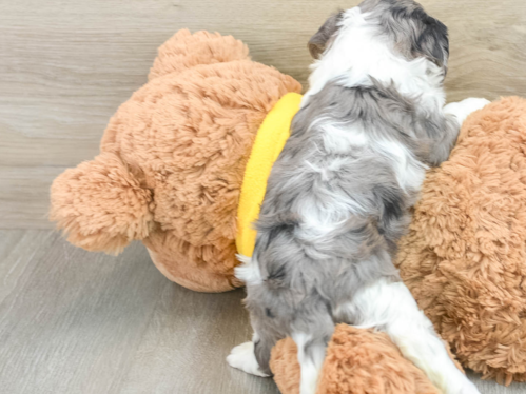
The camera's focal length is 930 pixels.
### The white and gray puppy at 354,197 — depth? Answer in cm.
55.2 centimetres

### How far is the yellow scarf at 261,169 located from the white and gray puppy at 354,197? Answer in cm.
7.8 centimetres

